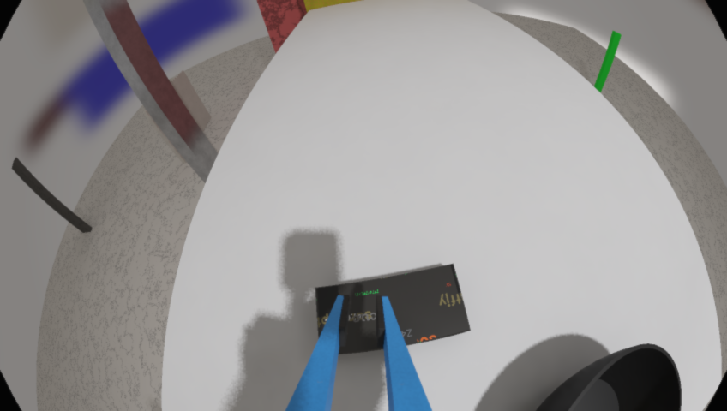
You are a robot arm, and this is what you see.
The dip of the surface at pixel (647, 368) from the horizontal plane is 78 degrees.
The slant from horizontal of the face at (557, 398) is 78 degrees.
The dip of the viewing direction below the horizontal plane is 55 degrees.
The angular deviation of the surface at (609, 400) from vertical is 90 degrees.
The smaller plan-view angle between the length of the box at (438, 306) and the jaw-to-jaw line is 8 degrees.
